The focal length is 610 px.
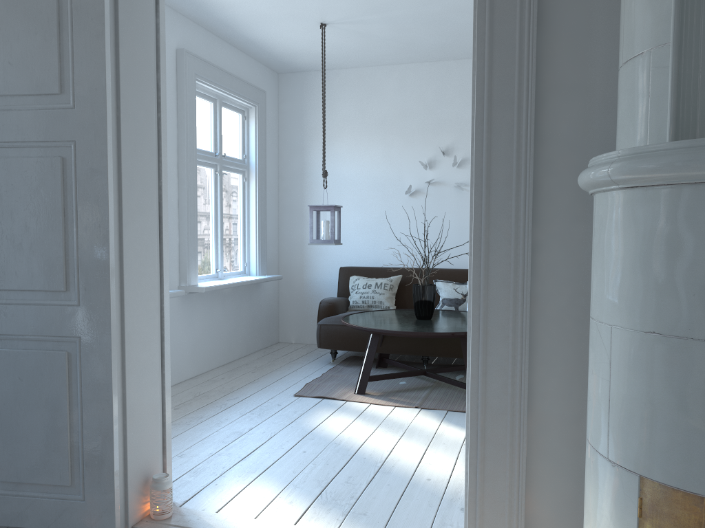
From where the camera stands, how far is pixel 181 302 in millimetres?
4716

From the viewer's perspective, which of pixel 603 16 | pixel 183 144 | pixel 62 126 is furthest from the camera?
pixel 183 144

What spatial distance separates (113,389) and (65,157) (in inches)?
34.3

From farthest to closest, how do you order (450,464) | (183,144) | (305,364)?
(305,364) → (183,144) → (450,464)

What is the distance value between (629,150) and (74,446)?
6.96 ft

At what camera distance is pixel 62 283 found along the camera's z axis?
7.39ft

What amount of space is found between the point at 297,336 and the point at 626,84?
525cm

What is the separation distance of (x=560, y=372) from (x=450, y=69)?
4.55 meters

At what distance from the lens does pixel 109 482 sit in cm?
228

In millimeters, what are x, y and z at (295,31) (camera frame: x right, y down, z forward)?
(-472, -2000, 5013)

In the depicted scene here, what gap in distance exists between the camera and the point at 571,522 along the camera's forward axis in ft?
6.19

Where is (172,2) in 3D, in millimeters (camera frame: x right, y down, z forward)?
(-1294, -1963, 4387)

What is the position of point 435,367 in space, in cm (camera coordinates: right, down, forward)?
(72, 80, 530)

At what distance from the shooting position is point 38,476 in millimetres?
2320

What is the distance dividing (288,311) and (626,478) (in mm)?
5248

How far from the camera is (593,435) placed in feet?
4.94

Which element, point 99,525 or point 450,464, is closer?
point 99,525

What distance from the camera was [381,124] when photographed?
237 inches

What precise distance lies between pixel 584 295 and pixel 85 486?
191 cm

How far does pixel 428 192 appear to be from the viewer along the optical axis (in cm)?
593

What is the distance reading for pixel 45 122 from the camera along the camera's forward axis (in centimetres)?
222

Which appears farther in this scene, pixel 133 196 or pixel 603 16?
pixel 133 196

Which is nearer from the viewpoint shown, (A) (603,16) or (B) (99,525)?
(A) (603,16)
